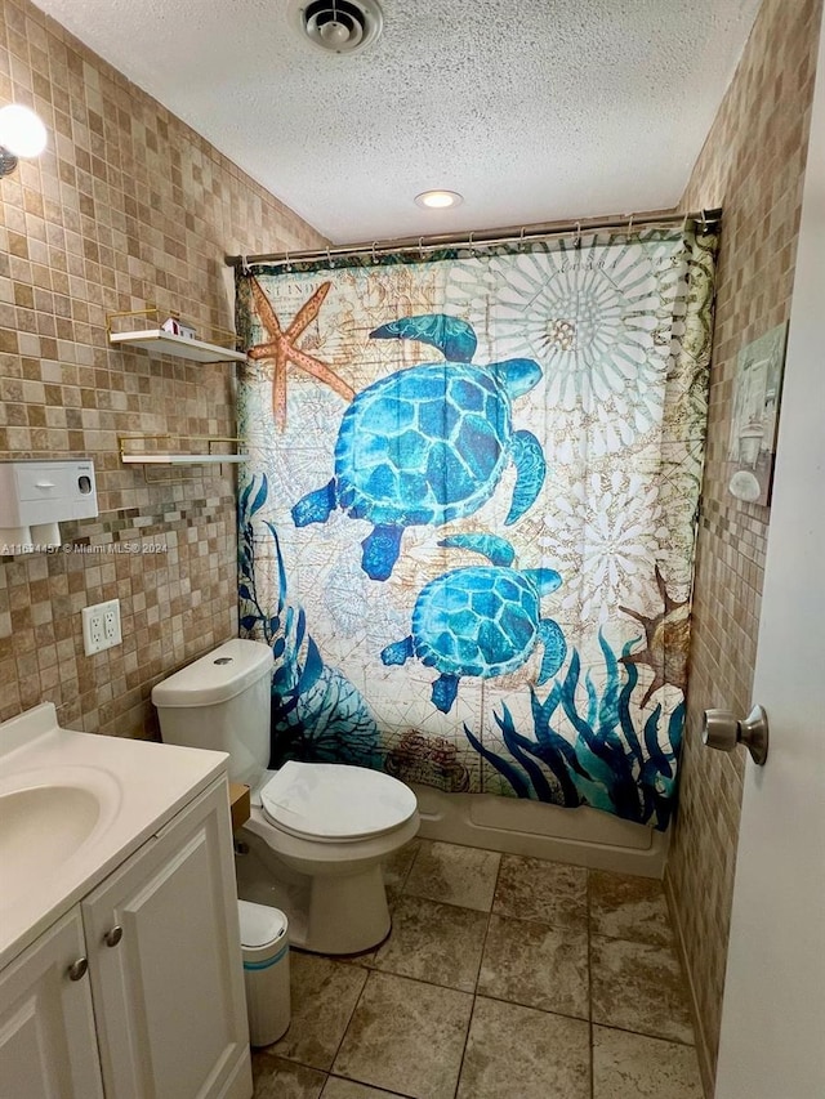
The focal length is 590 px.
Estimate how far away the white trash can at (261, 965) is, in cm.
146.8
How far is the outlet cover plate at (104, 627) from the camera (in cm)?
150.5
